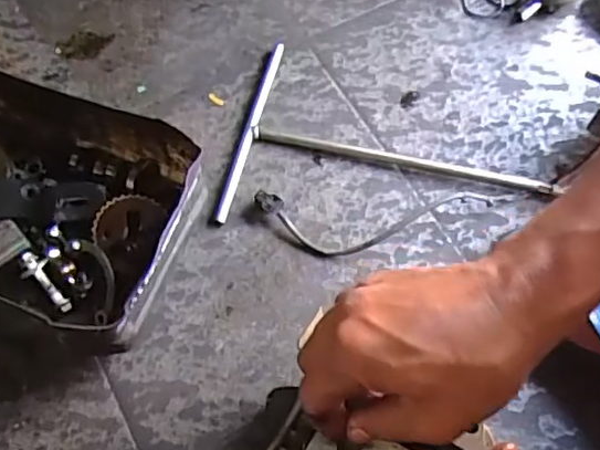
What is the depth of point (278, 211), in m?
0.513
